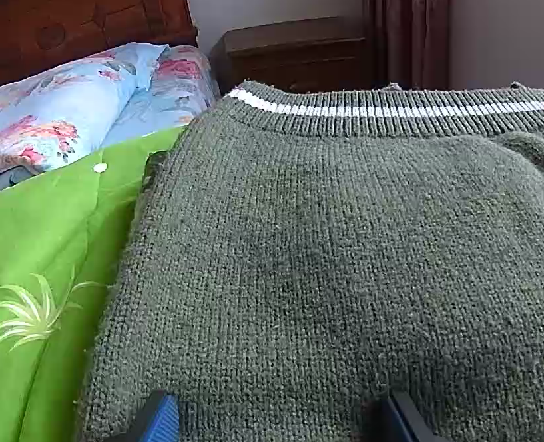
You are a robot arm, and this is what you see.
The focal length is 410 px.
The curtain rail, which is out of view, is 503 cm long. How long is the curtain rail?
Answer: The curtain rail is 503 cm long.
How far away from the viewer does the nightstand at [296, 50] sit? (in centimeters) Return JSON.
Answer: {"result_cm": 130.7}
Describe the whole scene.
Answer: A grey-green knitted garment with a white stripe along its ribbed edge fills most of the view, in front of a bright green bed cover. Behind it are floral pillows, a wooden headboard and a dark wooden cabinet beside the bed. A dark reddish-brown curtain hangs in the background.
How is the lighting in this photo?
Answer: The photo has soft indoor light, with the bed well lit and the background furniture darker.
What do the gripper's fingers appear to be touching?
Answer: The gripper's fingers appear to be touching a grey-green knitted garment.
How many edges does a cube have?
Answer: Twelve edges
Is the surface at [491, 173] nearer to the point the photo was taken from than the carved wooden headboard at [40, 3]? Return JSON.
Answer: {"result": true}
